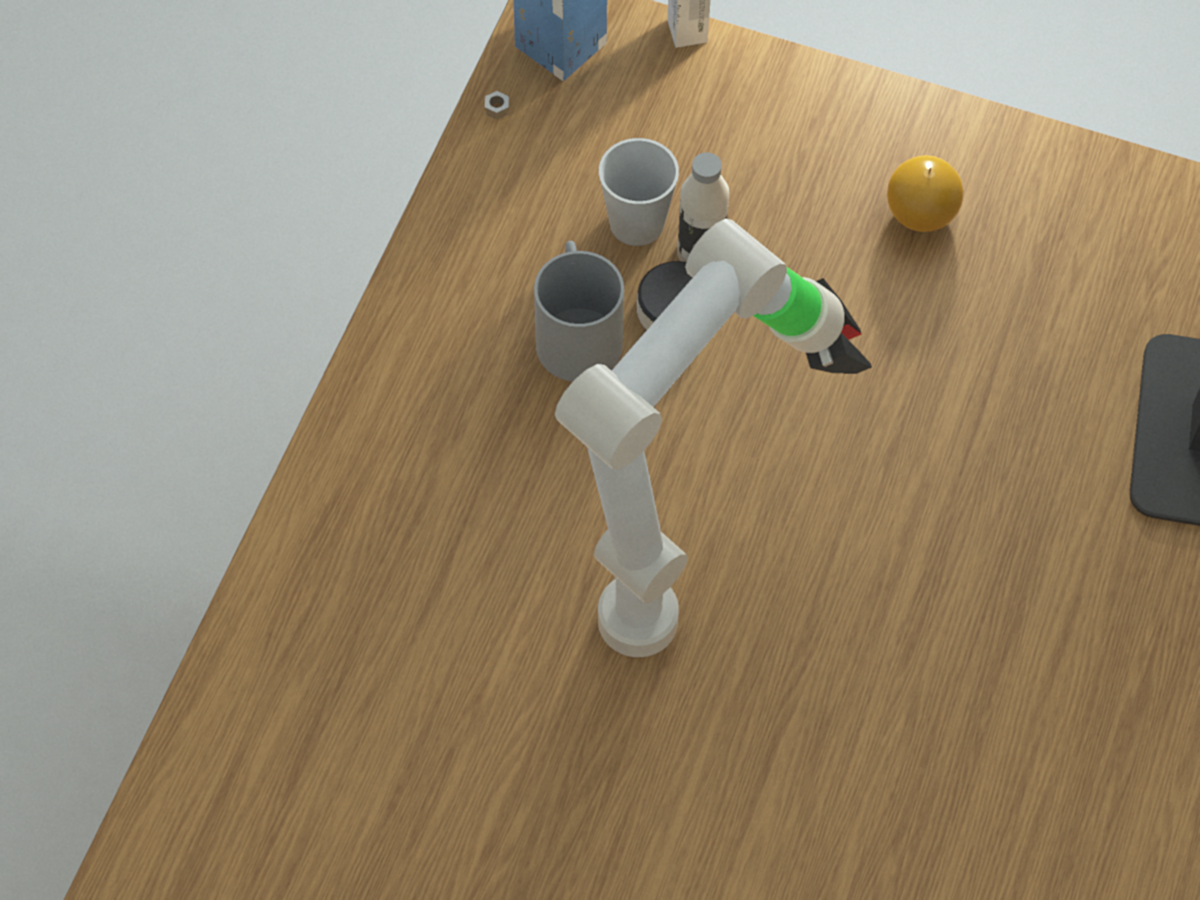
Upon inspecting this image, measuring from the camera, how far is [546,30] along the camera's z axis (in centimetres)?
284.4

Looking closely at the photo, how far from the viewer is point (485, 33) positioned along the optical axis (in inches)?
146.58

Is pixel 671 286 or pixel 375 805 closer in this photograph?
pixel 375 805

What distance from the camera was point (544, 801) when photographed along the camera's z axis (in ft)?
8.13

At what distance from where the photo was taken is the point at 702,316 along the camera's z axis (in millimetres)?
2204

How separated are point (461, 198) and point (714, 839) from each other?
0.78 m

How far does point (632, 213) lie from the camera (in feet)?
8.93

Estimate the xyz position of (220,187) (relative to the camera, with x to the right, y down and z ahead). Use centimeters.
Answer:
(-52.6, -36.4, 358.9)

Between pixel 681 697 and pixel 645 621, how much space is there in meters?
0.08

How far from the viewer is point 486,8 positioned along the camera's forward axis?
3.75 meters

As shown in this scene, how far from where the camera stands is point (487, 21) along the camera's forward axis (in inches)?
147.00

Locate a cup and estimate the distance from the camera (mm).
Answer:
[638,188], 2799 mm

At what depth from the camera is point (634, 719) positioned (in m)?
2.52

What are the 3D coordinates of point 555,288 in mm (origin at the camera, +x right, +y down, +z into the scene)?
(-46, -168, 2698)

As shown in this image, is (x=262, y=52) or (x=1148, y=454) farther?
(x=262, y=52)

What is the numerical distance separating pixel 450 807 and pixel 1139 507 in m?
0.76

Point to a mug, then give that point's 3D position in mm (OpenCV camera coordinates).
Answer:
(578, 313), at (-23, -145, 2744)

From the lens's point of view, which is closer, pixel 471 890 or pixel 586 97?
pixel 471 890

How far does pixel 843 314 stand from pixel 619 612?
36.9 centimetres
